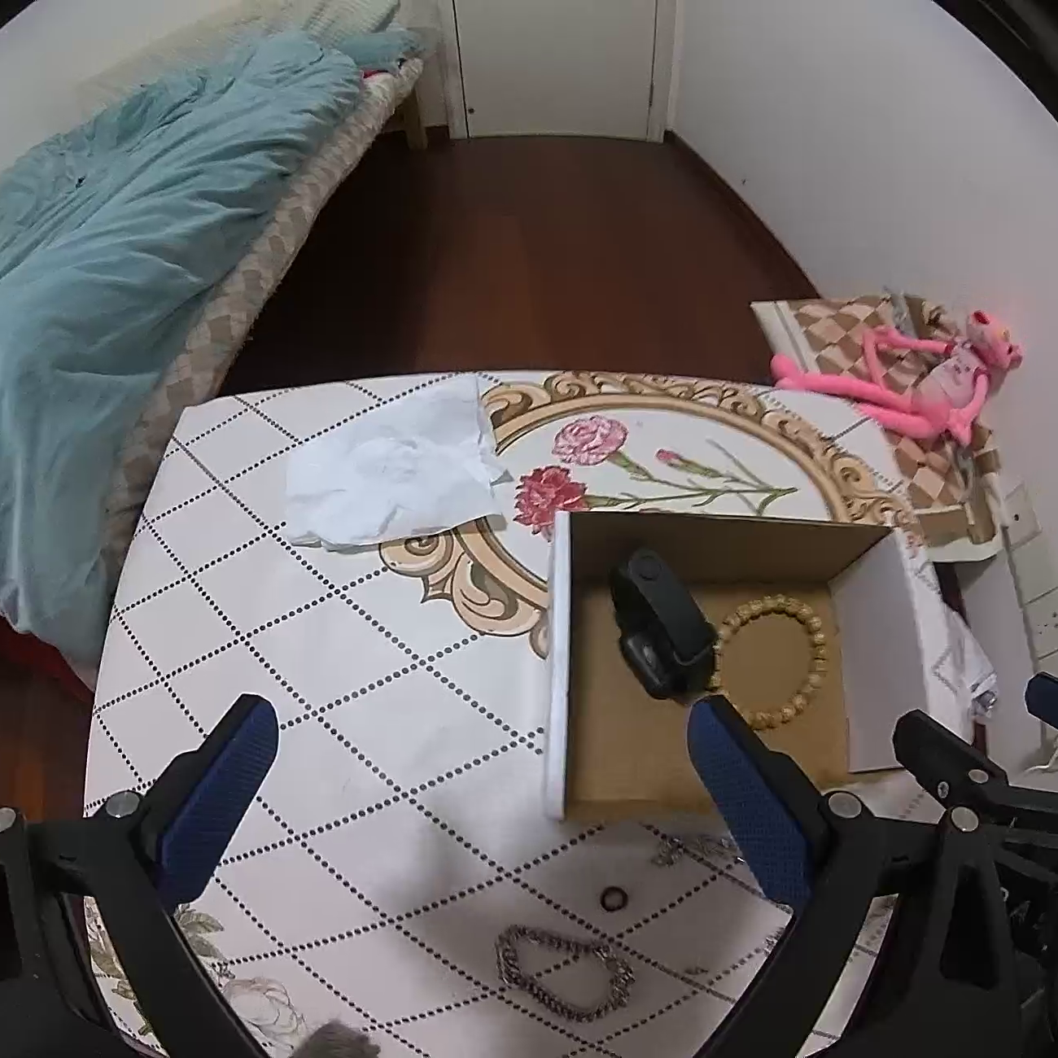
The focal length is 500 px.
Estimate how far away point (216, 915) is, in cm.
18.8
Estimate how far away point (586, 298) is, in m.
1.01
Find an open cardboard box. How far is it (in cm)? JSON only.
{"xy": [561, 650], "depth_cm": 17.3}
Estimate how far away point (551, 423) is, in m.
0.30
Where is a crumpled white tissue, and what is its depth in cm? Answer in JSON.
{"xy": [387, 471], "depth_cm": 28.6}
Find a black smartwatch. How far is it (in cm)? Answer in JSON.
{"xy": [659, 622], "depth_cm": 19.7}
